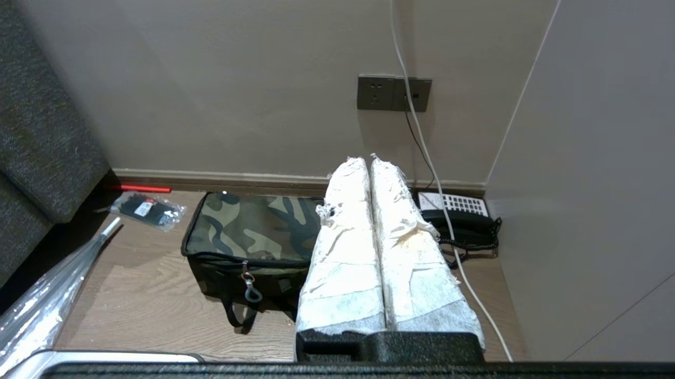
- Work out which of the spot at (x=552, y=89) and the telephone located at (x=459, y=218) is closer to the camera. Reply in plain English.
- The spot at (x=552, y=89), I think.
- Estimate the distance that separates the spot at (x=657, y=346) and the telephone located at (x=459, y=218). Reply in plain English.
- Estimated: 20.3 in.
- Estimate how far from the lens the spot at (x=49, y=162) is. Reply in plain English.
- Approximately 31.3 in.
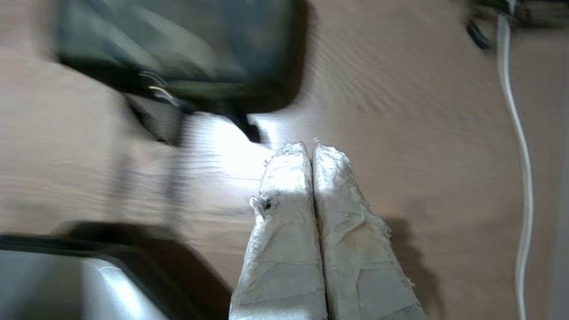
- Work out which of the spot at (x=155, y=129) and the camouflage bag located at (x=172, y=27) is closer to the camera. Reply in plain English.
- The camouflage bag located at (x=172, y=27), I think.
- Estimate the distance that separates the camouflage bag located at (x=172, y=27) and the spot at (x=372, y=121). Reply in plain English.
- Estimated: 13.7 in.
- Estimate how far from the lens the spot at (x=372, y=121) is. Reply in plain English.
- Approximately 26.0 in.
